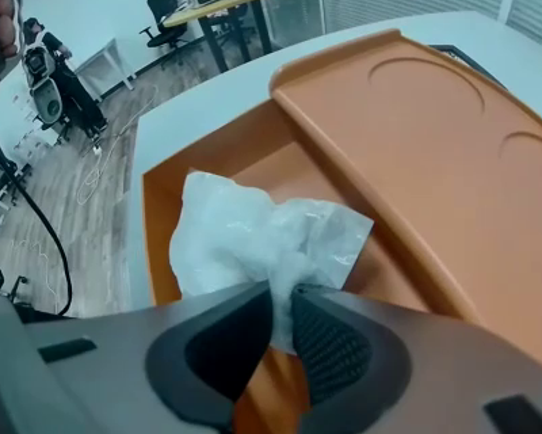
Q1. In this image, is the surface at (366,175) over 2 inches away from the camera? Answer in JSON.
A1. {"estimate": true}

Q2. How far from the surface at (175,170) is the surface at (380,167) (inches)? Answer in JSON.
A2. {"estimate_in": 5.8}

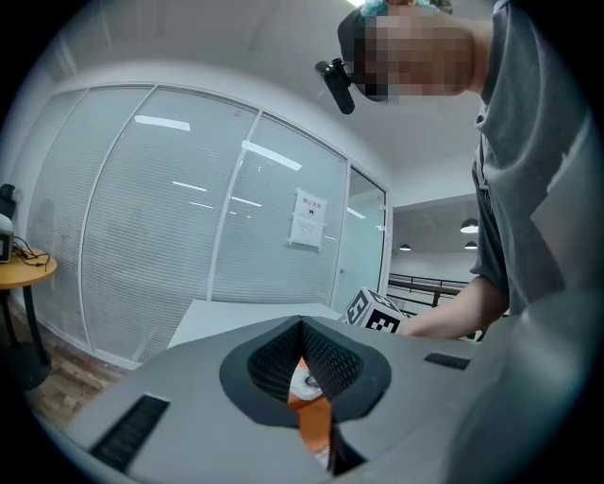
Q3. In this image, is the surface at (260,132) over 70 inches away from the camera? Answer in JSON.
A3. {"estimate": false}

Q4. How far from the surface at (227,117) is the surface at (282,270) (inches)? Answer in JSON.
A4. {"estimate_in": 54.3}

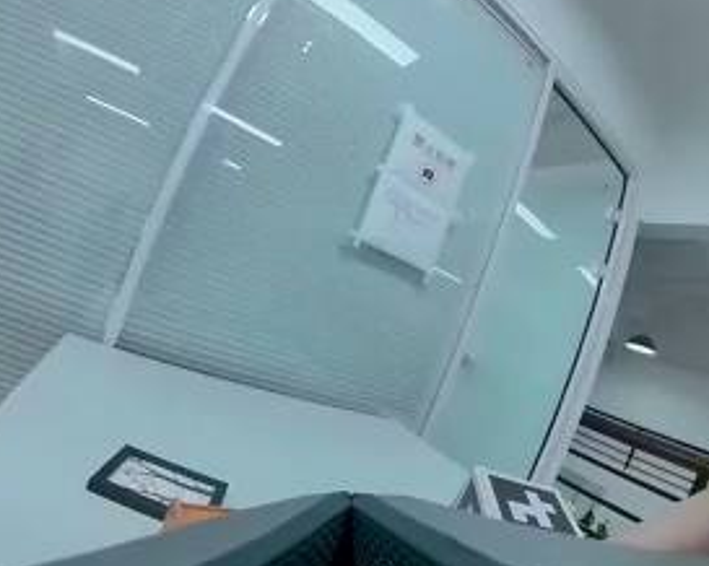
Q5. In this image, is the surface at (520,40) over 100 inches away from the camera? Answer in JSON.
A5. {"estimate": false}

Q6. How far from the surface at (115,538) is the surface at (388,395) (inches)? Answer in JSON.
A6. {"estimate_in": 42.0}

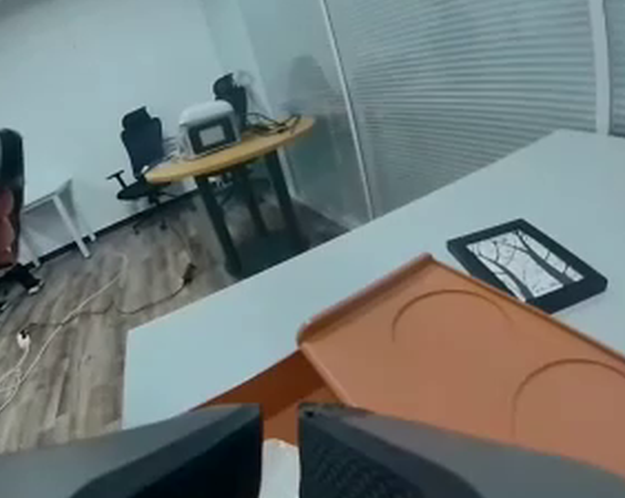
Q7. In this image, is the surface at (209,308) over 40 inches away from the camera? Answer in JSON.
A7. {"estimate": false}

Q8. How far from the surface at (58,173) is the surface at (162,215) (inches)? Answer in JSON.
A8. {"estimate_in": 47.6}

